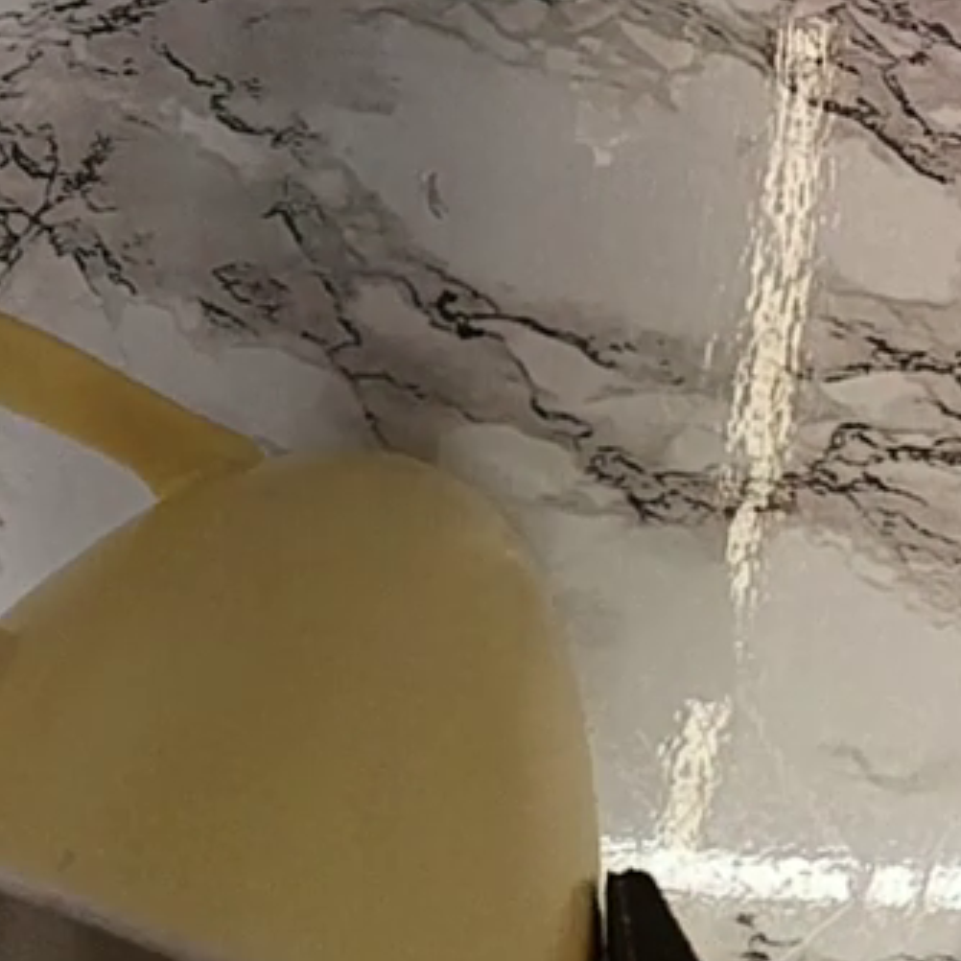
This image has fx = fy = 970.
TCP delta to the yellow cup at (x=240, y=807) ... Left 0.022 m, up 0.034 m, back 0.016 m.
